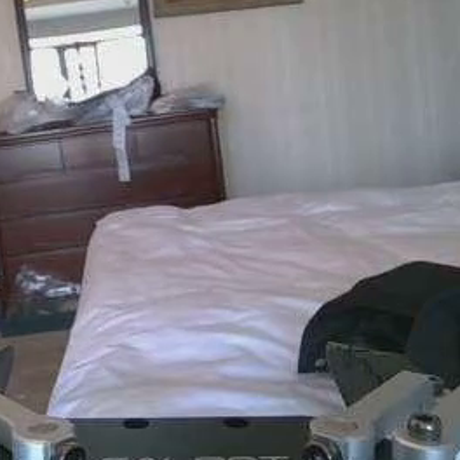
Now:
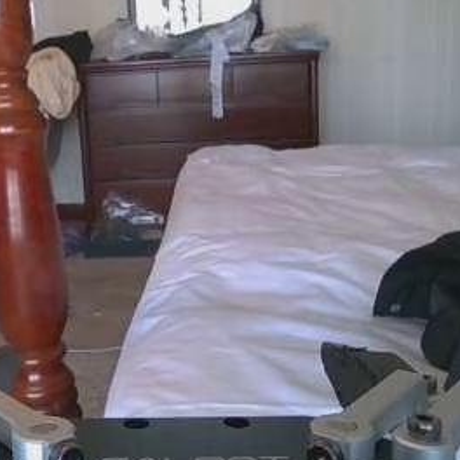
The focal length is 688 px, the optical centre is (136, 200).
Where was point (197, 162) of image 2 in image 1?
[107, 228]
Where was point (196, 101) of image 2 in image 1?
[101, 167]
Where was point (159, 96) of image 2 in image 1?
[64, 165]
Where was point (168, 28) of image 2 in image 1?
[68, 97]
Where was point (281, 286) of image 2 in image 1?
[202, 352]
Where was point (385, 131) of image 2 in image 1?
[288, 180]
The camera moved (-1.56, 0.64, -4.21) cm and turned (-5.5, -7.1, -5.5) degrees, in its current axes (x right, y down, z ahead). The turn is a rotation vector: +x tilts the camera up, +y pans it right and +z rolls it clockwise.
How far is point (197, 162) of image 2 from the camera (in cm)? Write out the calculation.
In image 1: (107, 228)
Lens distortion: small
Without the rotation = (107, 228) rotated by (5.5, 7.1, 5.5) degrees = (193, 163)
Disparity in x = 193 - 197 = -4 px, too small to triangulate
Estimated depth: about 171.9 cm
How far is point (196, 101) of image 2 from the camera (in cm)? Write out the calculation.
In image 1: (101, 167)
Lens distortion: small
Without the rotation = (101, 167) rotated by (5.5, 7.1, 5.5) degrees = (193, 101)
Disparity in x = 193 - 196 = -3 px, too small to triangulate
Estimated depth: about 333.9 cm
